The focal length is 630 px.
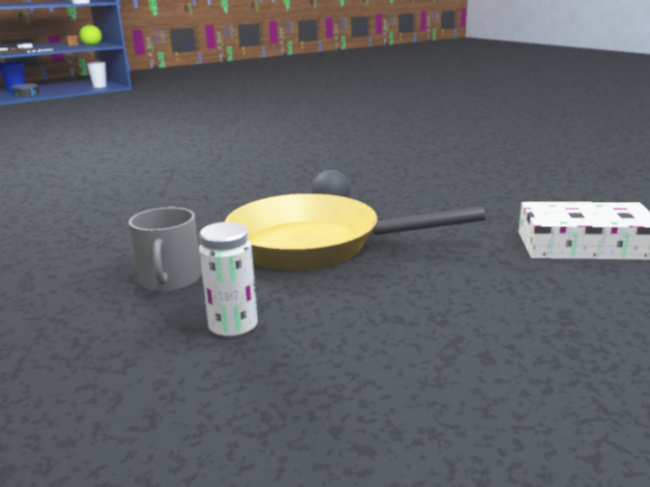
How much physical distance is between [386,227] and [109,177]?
28.02 inches

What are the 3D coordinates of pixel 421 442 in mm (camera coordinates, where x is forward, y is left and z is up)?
(588, -90, -186)

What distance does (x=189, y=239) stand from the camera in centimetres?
88.7

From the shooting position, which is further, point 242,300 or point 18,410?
point 242,300

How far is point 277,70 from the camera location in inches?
111.97

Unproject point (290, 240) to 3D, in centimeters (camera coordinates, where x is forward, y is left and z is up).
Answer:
(103.3, 5.6, 0.5)

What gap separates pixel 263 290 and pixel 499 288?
0.33m

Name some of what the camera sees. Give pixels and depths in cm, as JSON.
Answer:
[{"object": "box", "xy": [590, 231], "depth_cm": 92.1}, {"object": "jar", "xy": [228, 278], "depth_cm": 73.5}, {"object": "pan", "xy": [324, 228], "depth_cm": 107.5}, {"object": "ball", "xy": [331, 184], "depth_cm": 113.3}]

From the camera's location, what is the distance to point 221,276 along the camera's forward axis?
2.406 ft

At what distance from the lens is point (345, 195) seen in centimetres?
114.9

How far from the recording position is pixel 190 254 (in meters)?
0.89

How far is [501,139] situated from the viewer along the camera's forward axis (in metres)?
1.61

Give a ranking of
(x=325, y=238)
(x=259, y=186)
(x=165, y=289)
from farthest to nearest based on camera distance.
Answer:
(x=259, y=186) → (x=325, y=238) → (x=165, y=289)

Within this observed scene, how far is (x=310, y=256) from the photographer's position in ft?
3.00

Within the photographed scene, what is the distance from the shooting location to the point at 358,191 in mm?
1260

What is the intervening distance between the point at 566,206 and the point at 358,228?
13.30 inches

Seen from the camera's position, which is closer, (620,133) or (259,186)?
(259,186)

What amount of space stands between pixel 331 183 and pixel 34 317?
0.53m
